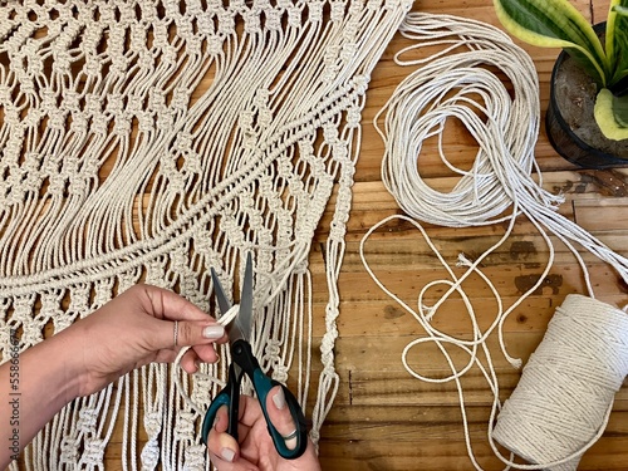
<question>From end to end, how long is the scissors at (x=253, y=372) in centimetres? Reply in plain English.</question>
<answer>Based on the photo, the length of the scissors at (x=253, y=372) is estimated at 19.5 cm.</answer>
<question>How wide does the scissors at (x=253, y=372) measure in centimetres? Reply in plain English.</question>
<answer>From the image, the width of the scissors at (x=253, y=372) is estimated at 7.3 cm.</answer>
